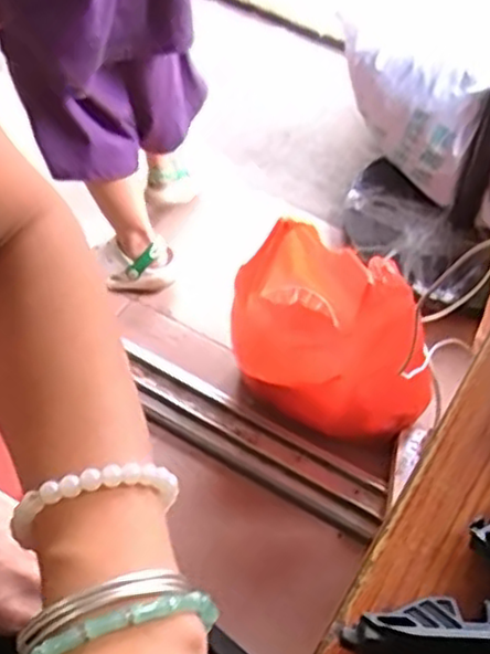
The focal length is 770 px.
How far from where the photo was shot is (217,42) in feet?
5.242

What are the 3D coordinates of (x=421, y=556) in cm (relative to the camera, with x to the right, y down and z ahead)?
(6.4, 8.3, 27.2)

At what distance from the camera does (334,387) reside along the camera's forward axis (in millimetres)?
885

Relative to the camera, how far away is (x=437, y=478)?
0.294m

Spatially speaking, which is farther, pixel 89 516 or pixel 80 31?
pixel 80 31

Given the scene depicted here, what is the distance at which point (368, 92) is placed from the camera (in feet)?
3.817

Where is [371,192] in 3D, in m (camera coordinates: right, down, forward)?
(0.205, -0.214, 1.257)

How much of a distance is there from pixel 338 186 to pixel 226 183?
0.197 metres

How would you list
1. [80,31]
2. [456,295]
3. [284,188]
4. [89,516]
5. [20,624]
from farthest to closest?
[284,188], [456,295], [80,31], [20,624], [89,516]

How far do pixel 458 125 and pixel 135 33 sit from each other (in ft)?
1.553

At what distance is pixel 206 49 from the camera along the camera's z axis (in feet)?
5.213

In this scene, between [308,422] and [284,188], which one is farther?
[284,188]

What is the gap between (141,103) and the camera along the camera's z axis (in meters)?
1.018

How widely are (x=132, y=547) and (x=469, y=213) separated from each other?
3.448ft

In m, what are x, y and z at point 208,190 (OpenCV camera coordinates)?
(-0.063, -0.237, 1.383)

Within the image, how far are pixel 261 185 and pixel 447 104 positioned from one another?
0.341 meters

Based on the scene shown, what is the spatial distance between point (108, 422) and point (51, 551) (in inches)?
2.27

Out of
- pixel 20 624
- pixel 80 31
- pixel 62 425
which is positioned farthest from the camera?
pixel 80 31

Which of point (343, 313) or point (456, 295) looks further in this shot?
point (456, 295)

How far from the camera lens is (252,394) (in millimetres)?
996

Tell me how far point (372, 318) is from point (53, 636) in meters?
0.643

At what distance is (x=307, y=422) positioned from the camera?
969 millimetres

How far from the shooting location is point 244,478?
3.048 feet
